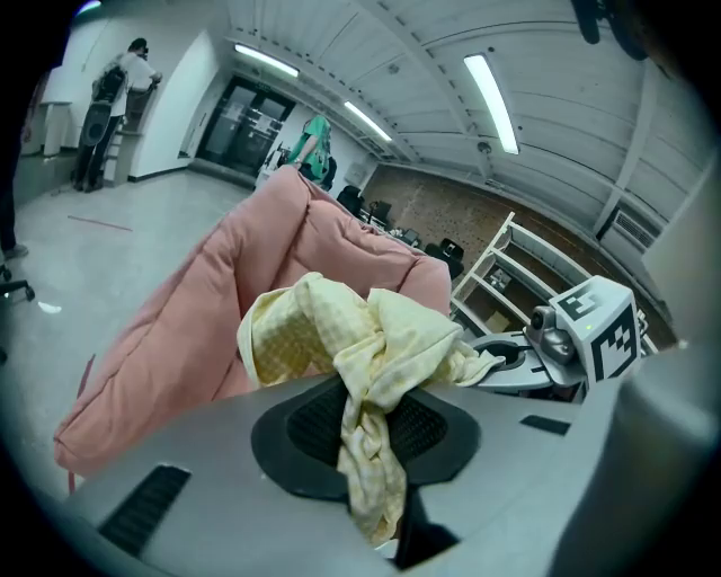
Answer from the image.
Could you estimate how far the point at <497, 272> is from the camera (mm)? Leave out the unit. 2044
Let me know the depth of the point at <269, 195>. In mm, please. Leave out the unit. 343
Looking at this photo, what's the depth of the point at <336, 318> (mm)? Leave out the unit. 104
distance from the point at <269, 195> to the point at <374, 302> (mm)? Leave out the unit. 391
What's the camera's distance to the point at <311, 346> (mm)? Leave out the unit. 112
How far does the point at <336, 318> sit from the point at <497, 272> (mm)? Leave out the unit. 2763
I want the one farther from the camera, the point at <325, 231> or the point at <406, 265>. point at <406, 265>
how far between the point at <406, 265> and the point at <325, 231>
In mm, please. Leave out the unit. 267
